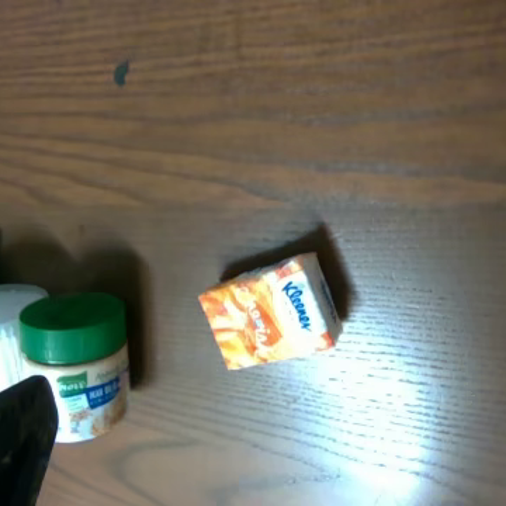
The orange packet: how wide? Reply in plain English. A gripper closing on the orange packet needs an opening of about 2.1in.
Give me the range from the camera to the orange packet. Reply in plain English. The orange packet lies at roughly 10.0in from the camera.
